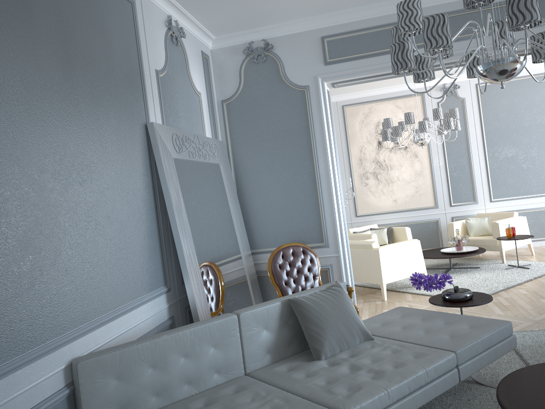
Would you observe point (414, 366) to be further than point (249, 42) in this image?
No

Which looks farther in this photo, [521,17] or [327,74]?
[327,74]

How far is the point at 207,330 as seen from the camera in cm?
229

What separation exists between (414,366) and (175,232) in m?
1.53

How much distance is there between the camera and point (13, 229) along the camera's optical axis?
176 centimetres

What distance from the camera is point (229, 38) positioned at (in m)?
4.29

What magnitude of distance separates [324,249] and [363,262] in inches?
49.3

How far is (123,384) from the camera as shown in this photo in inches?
80.1

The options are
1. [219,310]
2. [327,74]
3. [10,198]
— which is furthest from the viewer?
[327,74]

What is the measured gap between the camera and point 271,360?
2513mm

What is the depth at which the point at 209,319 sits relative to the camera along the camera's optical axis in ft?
7.70

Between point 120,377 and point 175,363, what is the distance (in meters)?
0.26

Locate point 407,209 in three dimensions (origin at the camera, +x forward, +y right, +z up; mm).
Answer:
(7543, 2157, -204)

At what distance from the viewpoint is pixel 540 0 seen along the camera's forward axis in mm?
3765

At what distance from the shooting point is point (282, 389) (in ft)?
7.14

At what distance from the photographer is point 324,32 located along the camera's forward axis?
414 centimetres

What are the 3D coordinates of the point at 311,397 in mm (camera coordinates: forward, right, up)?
(2034, 169, -865)

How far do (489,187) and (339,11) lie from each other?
4.49m

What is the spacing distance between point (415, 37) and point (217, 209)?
2200 mm

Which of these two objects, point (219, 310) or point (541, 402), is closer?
point (541, 402)

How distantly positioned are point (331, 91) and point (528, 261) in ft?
11.9

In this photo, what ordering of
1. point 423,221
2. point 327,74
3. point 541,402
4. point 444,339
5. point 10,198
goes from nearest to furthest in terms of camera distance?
point 10,198 → point 541,402 → point 444,339 → point 327,74 → point 423,221

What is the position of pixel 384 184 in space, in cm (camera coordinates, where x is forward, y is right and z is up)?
(761, 180, 19)
